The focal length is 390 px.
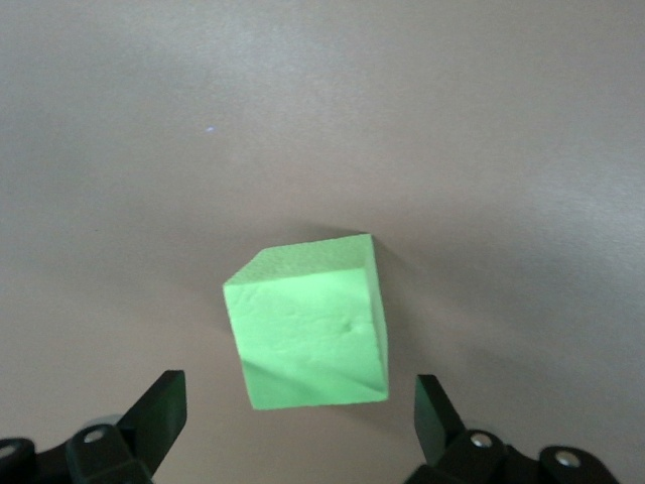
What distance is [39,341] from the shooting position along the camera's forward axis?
0.838ft

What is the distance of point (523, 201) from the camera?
194mm

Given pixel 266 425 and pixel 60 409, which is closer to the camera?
pixel 266 425

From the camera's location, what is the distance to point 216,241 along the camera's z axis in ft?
0.73

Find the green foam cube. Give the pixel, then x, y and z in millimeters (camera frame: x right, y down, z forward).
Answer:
[307,325], at (-7, 33, 162)

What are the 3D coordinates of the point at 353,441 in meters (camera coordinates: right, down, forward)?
(0.017, 0.120, 0.239)

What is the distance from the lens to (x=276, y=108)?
0.659 ft

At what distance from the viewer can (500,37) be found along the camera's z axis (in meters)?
0.18

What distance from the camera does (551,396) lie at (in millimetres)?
215

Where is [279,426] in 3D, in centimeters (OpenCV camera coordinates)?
(-2.9, 11.3, 24.4)

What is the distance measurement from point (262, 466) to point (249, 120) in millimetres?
215

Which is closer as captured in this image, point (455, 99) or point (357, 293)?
point (357, 293)

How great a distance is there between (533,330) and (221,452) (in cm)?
20.7

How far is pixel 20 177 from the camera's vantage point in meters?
0.23

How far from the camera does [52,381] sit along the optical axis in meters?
0.26

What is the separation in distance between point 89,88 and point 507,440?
0.31 meters

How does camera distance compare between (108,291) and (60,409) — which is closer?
(108,291)

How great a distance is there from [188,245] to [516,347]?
0.628 feet
